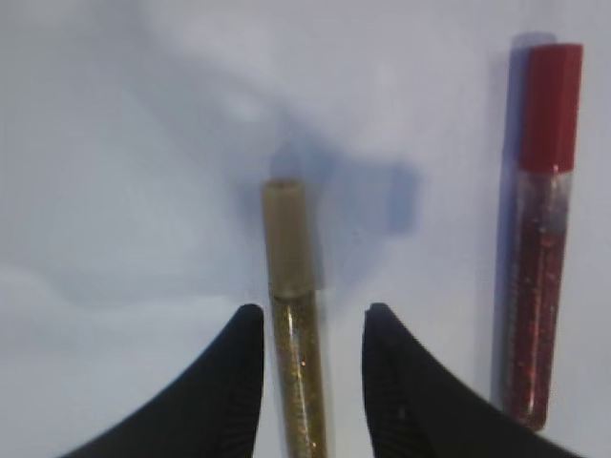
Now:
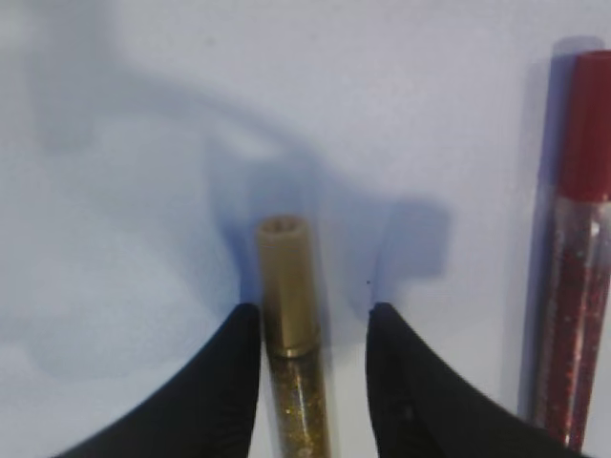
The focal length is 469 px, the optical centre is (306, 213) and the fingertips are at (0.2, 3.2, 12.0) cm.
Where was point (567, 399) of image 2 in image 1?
[531, 355]
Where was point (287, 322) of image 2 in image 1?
[286, 266]
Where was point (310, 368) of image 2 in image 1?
[306, 309]
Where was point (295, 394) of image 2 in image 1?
[292, 332]
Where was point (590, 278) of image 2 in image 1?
[546, 243]
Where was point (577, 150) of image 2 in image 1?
[532, 128]
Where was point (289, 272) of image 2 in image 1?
[288, 223]
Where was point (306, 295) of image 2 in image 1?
[302, 244]
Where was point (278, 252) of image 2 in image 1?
[279, 205]
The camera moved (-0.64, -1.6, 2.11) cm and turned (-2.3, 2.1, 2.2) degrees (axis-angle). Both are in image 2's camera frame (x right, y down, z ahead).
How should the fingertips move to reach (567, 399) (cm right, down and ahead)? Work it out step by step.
Same point in image 1: (531, 355)
Lens distortion: small
With the camera's turn undone = (531, 355) rotated by (2.3, -2.1, -2.2) degrees = (513, 324)
Shift in y = 324 − 399 = -75 px
Pixels from centre = 324 − 213 = 111 px
Depth = (focal length × move down − pixels from centre × move ahead) ÷ shift = (469 × (-1.6) − 111 × 2.11) ÷ (-75) = (-750.4 − 234.21) ÷ (-75) = -984.61 ÷ (-75) = 13.1 cm
Right of the camera = (x − centre x) × depth ÷ focal length = (567 − 306) × 13.1 ÷ 469 = 7.3 cm
Down from the camera = (y − centre y) × depth ÷ focal length = (399 − 213) × 13.1 ÷ 469 = 5.2 cm
Offset = (right, down, depth) − fingertips = (7.3, 5.2, 13.1) − (0.2, 3.2, 12.0) = (7.1, 2.0, 1.1) cm
If I closed now, would that point be between the fingertips? no
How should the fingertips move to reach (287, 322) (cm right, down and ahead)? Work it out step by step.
Same point in image 1: (286, 266)
Lens distortion: small
With the camera's turn undone = (286, 266) rotated by (2.3, -2.1, -2.2) degrees = (271, 248)
Shift in y = 248 − 322 = -74 px
Pixels from centre = 248 − 213 = 35 px
Depth = (focal length × move down − pixels from centre × move ahead) ÷ shift = (469 × (-1.6) − 35 × 2.11) ÷ (-74) = (-750.4 − 73.85) ÷ (-74) = -824.25 ÷ (-74) = 11.1 cm
Right of the camera = (x − centre x) × depth ÷ focal length = (287 − 306) × 11.1 ÷ 469 = -0.4 cm
Down from the camera = (y − centre y) × depth ÷ focal length = (322 − 213) × 11.1 ÷ 469 = 2.6 cm
Offset = (right, down, depth) − fingertips = (-0.4, 2.6, 11.1) − (0.2, 3.2, 12.0) = (-0.6, -0.6, -0.9) cm
If I closed now, would that point be between the fingertips? yes
